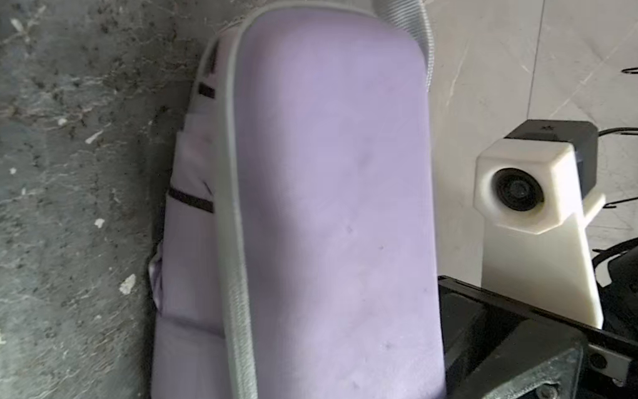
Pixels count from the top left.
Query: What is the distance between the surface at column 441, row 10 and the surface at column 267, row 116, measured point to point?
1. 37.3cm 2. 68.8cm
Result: 2. 68.8cm
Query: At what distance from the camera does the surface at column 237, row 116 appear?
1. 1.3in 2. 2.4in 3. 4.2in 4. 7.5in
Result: 3. 4.2in
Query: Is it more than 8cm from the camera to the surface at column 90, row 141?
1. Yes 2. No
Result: 1. Yes
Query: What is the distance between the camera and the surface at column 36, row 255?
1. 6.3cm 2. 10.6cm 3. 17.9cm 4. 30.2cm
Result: 2. 10.6cm
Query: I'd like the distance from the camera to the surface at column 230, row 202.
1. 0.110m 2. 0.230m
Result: 1. 0.110m
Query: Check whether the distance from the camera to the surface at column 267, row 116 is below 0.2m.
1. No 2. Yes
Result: 2. Yes
